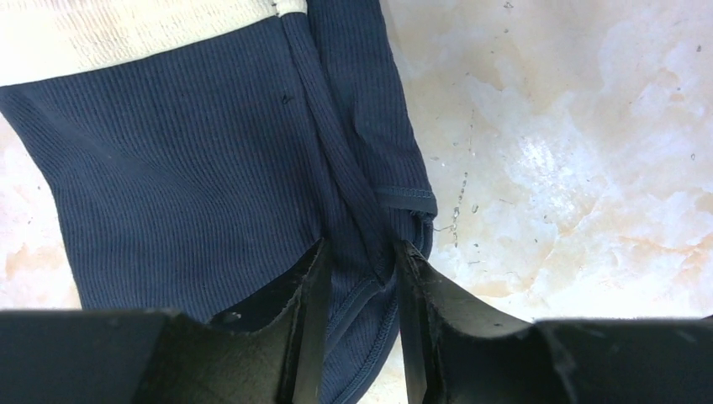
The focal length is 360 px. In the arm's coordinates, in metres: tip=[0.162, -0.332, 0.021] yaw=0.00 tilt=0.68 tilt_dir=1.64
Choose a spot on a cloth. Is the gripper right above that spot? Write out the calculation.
Cloth: at (221, 146)
Where the gripper would land: (362, 249)
Offset right in the image ~ -0.054 m
Offset up in the image ~ 0.042 m
Image right, in the arm's axes = (cos(yaw), sin(yaw)) = (cos(0.00), sin(0.00)) = (1.000, 0.000)
Image up, in the arm's axes = (-sin(yaw), cos(yaw)) = (0.000, 1.000)
Move = offset right * image right + offset up * image up = -0.054 * (1.000, 0.000) + 0.042 * (0.000, 1.000) = (-0.054, 0.042) m
Target = tip + move = (0.162, -0.332) + (-0.054, 0.042) = (0.108, -0.290) m
Length of the move = sqrt((-0.054)**2 + 0.042**2) = 0.068 m
Lined up (within 0.02 m)? 0.068 >= 0.02, so no
